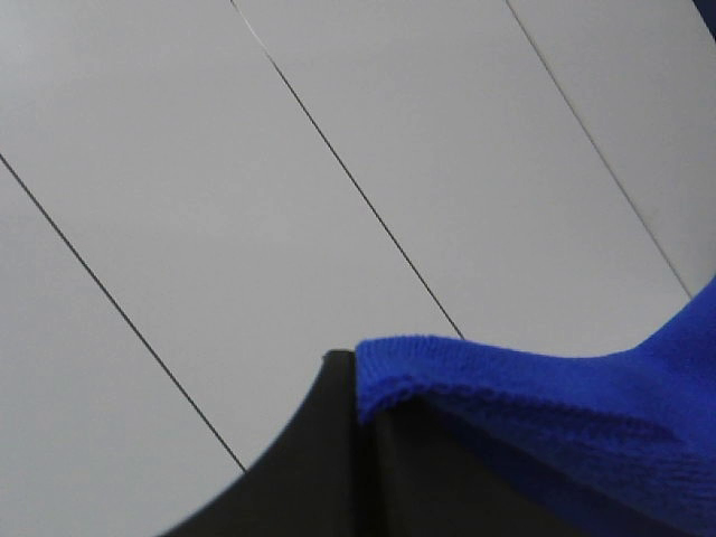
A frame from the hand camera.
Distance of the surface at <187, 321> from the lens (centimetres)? about 84.0 cm
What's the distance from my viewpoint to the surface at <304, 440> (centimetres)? about 8.1 cm
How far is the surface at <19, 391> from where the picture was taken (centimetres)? about 79.1 cm
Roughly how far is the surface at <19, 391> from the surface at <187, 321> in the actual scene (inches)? about 9.6 in
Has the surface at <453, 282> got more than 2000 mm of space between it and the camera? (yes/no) no
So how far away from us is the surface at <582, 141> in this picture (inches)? about 39.0 in
